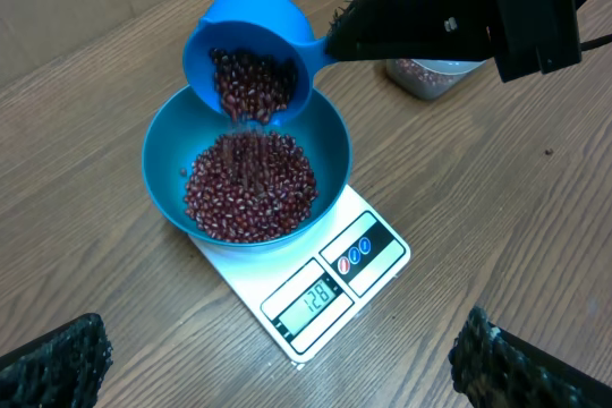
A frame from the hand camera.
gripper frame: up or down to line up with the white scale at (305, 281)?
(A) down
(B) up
A
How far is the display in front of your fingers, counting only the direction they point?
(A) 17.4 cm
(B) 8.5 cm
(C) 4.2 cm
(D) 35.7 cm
A
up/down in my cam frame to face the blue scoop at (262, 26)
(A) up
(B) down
A
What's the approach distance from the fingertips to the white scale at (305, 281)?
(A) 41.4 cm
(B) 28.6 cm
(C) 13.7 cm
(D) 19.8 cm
D
